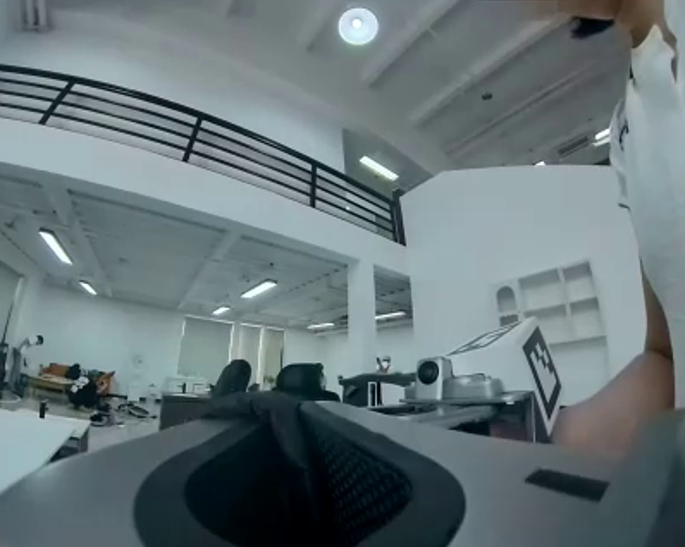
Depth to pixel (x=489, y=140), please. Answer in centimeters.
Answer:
553.3 centimeters
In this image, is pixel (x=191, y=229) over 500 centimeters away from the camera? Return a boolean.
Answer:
false
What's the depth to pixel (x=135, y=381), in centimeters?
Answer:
482.7 centimeters
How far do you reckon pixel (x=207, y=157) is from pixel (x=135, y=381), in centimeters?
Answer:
601.7 centimeters
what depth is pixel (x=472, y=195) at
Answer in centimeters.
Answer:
303.4 centimeters
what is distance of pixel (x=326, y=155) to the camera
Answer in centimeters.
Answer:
356.0 centimeters
